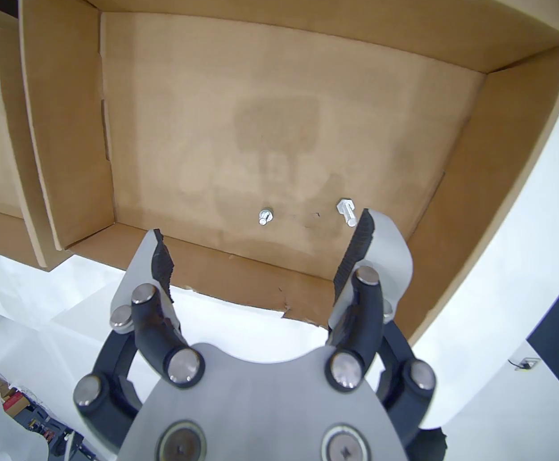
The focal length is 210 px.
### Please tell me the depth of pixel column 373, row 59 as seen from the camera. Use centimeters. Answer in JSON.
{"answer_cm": 14.4}

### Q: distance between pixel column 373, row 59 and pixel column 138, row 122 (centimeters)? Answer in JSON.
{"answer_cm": 20.2}

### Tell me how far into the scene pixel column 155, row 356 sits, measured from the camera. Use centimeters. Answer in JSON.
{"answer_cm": 6.2}

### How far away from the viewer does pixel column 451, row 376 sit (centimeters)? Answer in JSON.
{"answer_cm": 27.7}

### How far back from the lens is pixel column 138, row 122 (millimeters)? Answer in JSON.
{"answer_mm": 184}

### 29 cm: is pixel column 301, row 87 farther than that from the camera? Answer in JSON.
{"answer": false}

